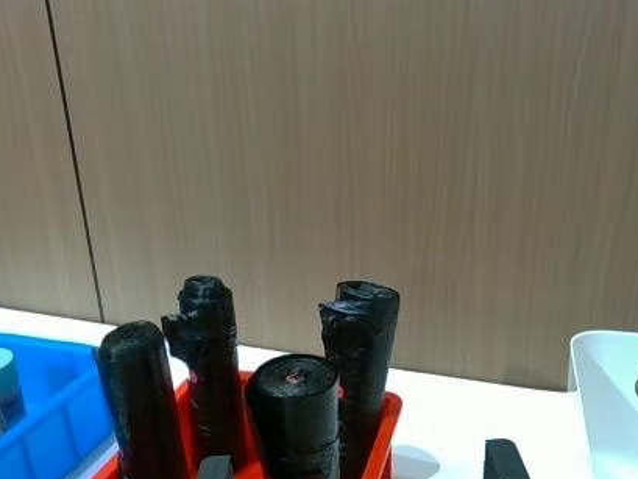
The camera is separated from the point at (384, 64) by 56.4 centimetres.
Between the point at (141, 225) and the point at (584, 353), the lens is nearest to the point at (584, 353).
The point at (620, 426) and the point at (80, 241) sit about 61.3 centimetres from each other.
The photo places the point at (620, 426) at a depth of 47.8 centimetres.
